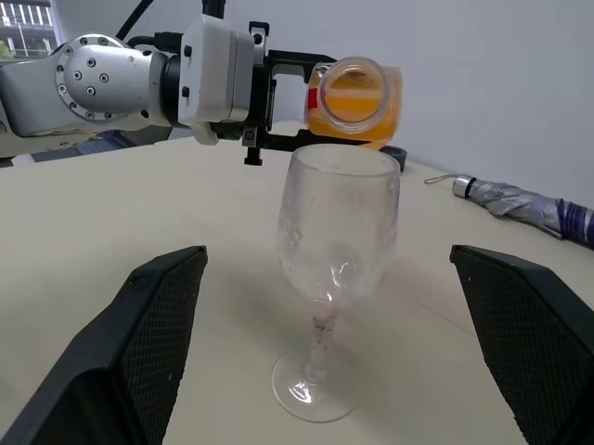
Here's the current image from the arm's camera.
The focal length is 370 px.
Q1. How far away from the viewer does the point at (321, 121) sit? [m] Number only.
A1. 0.217

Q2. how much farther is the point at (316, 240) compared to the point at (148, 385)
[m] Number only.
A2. 0.126

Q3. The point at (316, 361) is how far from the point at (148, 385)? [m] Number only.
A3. 0.216

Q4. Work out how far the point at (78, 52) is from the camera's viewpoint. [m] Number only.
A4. 0.223

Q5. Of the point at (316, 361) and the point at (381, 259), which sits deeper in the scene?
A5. point at (316, 361)

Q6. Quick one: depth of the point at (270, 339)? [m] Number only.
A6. 0.311

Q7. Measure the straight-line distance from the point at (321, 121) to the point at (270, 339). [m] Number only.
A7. 0.188

